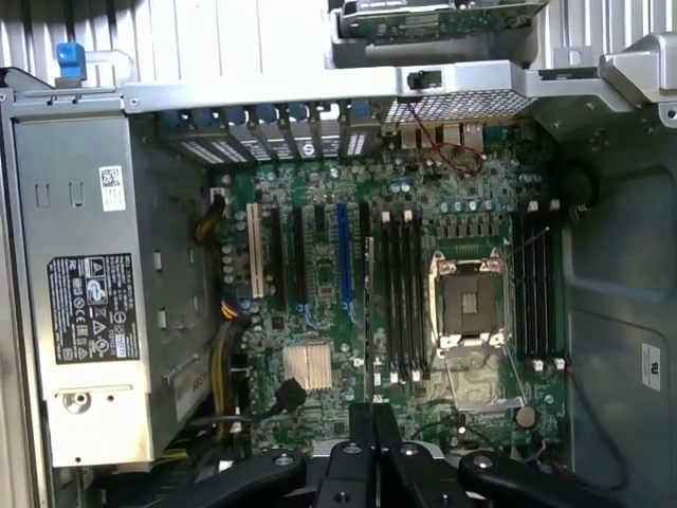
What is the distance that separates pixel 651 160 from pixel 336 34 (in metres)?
0.261

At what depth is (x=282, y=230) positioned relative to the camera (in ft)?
1.286

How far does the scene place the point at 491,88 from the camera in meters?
0.239

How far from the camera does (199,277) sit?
351 millimetres

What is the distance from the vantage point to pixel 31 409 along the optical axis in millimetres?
245

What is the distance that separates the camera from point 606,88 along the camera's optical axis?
25.5 centimetres

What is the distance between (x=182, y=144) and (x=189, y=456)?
0.807 feet

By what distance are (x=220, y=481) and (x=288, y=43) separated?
1.338ft

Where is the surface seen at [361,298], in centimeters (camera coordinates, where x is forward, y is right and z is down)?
(39.6, 2.2, 3.8)

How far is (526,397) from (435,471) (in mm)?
365

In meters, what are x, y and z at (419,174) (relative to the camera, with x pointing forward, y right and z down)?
(0.391, 0.077, -0.080)

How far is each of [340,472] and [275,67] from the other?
0.395 m

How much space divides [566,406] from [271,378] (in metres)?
0.289

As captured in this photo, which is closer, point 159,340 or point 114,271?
point 114,271

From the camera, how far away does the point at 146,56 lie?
400 mm

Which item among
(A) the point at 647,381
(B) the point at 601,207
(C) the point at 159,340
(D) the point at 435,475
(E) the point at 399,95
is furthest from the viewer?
(B) the point at 601,207

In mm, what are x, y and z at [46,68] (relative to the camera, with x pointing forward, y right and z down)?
(398, -282, -184)

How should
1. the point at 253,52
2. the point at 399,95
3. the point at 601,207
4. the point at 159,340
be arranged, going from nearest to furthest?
the point at 399,95 < the point at 159,340 < the point at 601,207 < the point at 253,52

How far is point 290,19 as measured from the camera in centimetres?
40.1

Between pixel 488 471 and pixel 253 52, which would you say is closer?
pixel 488 471

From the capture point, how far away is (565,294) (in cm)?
39.5

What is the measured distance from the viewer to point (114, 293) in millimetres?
245

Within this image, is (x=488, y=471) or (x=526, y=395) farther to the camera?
(x=526, y=395)
